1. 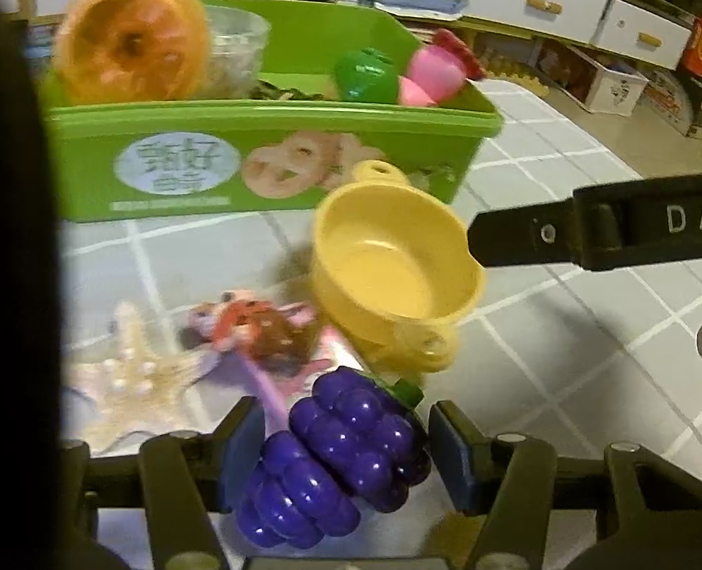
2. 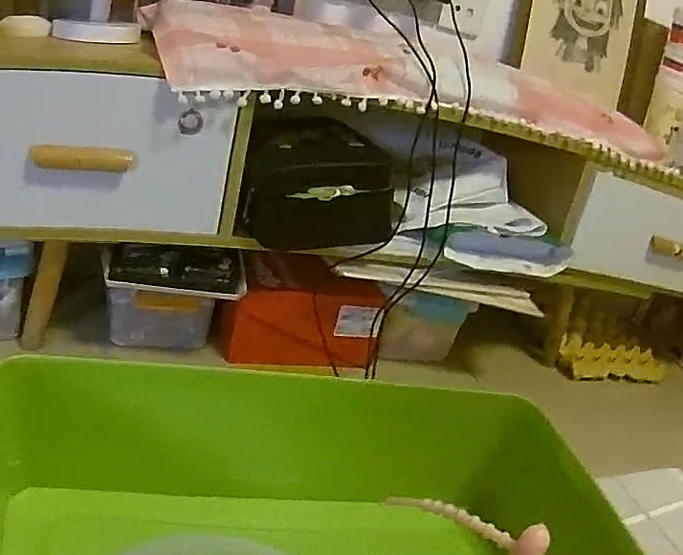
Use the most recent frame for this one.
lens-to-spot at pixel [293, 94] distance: 85 centimeters
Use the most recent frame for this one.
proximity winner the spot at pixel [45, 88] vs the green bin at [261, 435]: the green bin at [261, 435]
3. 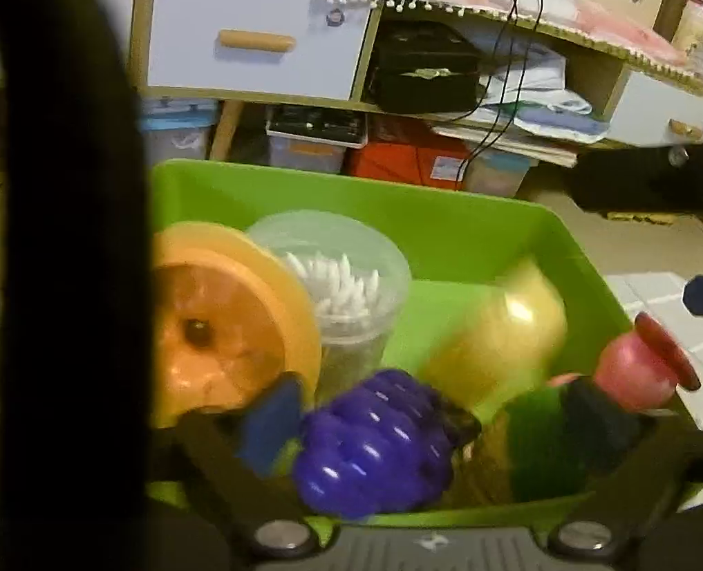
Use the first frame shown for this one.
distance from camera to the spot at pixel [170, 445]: 10 centimeters
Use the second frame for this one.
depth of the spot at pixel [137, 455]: 29 centimeters
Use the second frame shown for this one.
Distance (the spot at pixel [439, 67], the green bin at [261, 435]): 78 centimeters
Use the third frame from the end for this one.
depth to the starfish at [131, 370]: 19 centimeters
